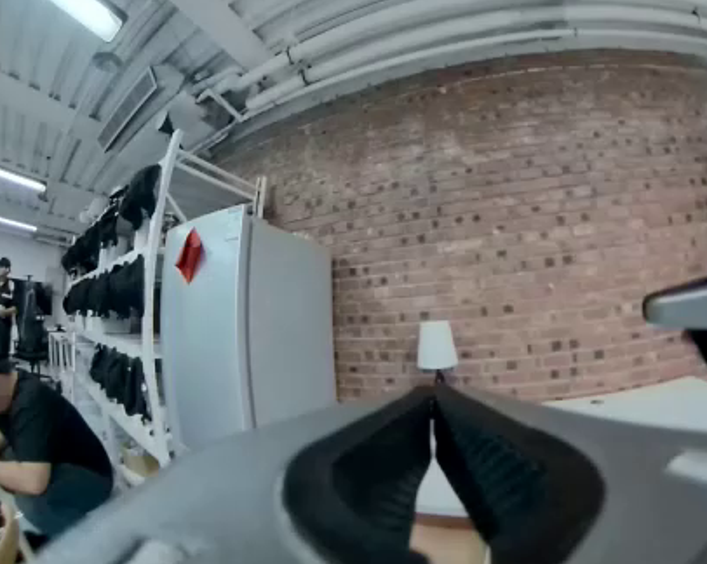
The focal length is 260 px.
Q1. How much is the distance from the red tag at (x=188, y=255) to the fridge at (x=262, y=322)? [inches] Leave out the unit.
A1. 14.1

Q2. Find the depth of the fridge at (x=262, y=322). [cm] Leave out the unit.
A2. 88.7

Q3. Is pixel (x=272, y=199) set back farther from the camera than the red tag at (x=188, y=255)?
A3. yes

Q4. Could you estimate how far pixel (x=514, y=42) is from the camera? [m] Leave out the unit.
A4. 0.948

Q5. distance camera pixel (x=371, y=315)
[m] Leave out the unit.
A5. 1.239

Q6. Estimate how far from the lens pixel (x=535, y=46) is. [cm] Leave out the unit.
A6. 88.7

